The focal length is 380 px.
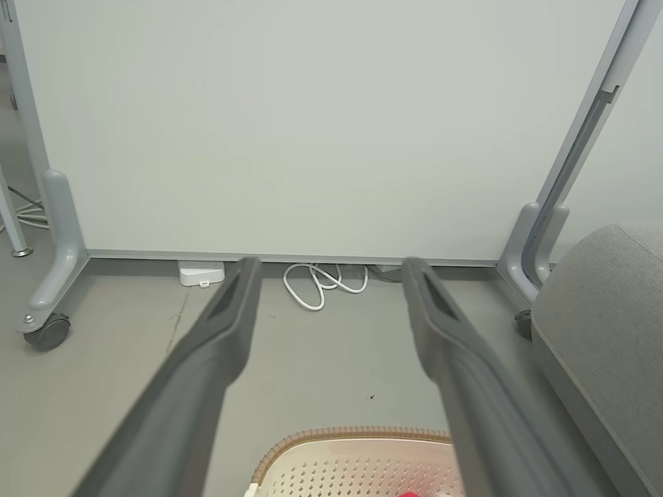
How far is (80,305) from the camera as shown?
0.723m

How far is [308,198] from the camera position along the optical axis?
736mm

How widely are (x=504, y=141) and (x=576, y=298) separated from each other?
1.081 ft

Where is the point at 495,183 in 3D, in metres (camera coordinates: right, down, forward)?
(0.345, -0.137, 0.769)

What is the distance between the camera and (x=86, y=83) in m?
0.577

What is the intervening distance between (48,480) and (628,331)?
2.549 ft

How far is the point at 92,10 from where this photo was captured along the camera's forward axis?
0.523 meters

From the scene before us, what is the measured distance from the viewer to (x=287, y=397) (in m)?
0.614

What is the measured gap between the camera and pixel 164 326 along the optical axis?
0.709 m

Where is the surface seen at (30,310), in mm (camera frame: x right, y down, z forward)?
(-491, 102, 612)

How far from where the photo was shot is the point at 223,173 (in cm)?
68.6

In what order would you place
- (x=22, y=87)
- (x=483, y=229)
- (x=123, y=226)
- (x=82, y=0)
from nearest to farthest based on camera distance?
(x=82, y=0)
(x=22, y=87)
(x=123, y=226)
(x=483, y=229)

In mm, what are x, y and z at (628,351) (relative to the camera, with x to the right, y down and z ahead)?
(390, 135, 468)

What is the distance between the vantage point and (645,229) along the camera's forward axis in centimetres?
52.4

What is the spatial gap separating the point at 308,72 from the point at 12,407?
67.9 centimetres

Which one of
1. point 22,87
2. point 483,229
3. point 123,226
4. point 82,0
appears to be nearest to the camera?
point 82,0

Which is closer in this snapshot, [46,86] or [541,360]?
[46,86]

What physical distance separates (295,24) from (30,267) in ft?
2.424

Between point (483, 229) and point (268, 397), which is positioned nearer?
point (268, 397)

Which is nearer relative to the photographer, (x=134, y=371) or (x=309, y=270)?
(x=134, y=371)

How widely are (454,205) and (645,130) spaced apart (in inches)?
16.72

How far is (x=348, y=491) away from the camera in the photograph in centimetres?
45.9

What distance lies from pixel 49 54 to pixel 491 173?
31.09 inches
